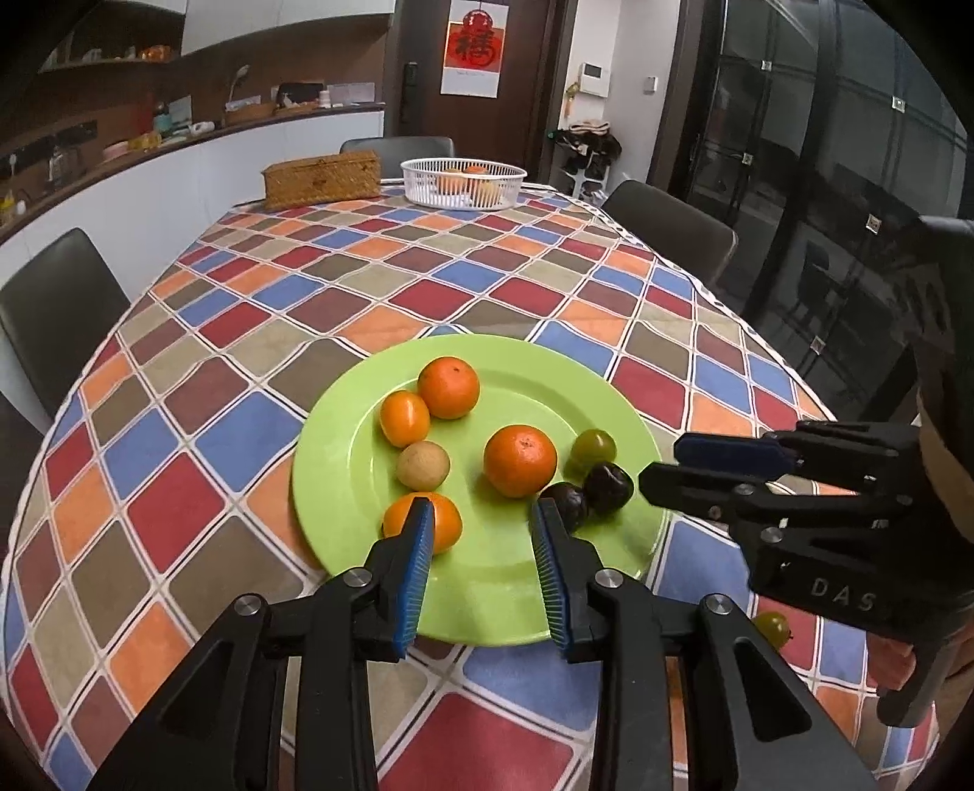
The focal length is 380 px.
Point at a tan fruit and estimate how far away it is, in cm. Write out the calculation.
Position in the image: (424, 462)
Opposite edges: (401, 453), (444, 480)
Span in pixels = √((444 - 401)² + (480 - 453)²) = 51 px
Physical span ≈ 2.7 cm
Distance = focal length × physical span / span in pixels = 380 × 2.7 / 51 = 20.1 cm
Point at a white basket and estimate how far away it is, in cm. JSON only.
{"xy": [434, 182], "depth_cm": 60.1}
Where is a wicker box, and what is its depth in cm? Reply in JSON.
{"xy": [339, 177], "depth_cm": 62.3}
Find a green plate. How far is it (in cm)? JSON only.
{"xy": [481, 591], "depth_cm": 16.2}
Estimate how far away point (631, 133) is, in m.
1.47
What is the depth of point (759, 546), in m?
0.07
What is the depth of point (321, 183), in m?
0.62
